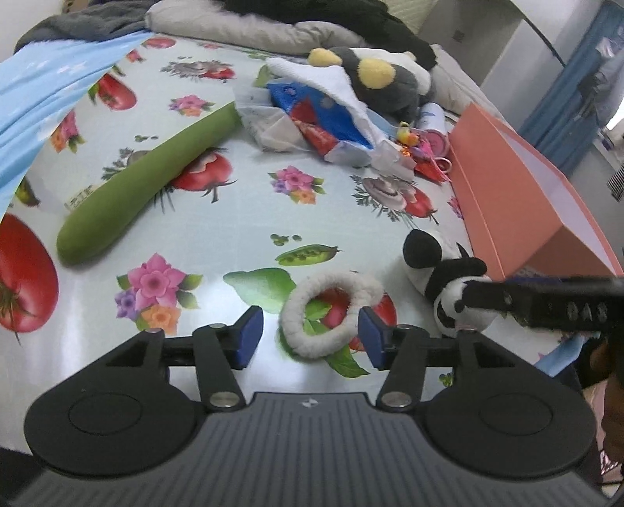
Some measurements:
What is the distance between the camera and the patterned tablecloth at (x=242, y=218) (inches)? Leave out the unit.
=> 9.2
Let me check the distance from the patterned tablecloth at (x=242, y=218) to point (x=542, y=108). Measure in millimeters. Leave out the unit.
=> 2775
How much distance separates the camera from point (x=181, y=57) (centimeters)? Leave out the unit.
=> 39.5
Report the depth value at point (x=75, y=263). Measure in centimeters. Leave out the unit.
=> 14.9
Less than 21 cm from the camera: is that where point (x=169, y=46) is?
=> No.
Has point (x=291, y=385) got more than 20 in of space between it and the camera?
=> No.
